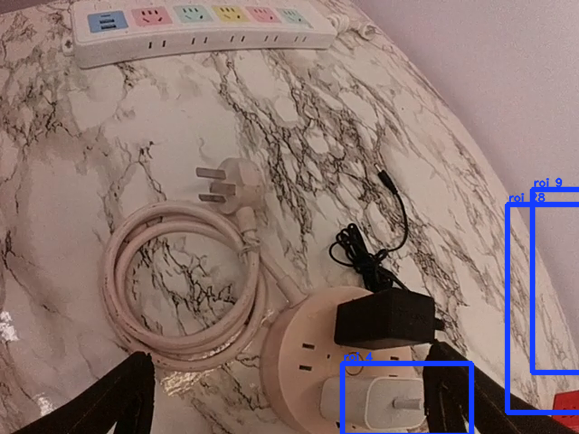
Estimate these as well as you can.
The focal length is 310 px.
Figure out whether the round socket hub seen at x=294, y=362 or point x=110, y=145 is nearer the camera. the round socket hub seen at x=294, y=362
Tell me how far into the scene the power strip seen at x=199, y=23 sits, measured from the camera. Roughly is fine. ~25 cm
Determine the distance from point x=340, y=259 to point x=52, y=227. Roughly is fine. ~20 cm
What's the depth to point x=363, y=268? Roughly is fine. ~23 cm
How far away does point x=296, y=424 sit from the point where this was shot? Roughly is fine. ~15 cm
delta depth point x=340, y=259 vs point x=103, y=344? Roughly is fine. ~9 cm
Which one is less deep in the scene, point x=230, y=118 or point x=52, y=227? point x=52, y=227
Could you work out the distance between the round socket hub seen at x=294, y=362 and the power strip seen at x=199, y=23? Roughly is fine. ~29 cm
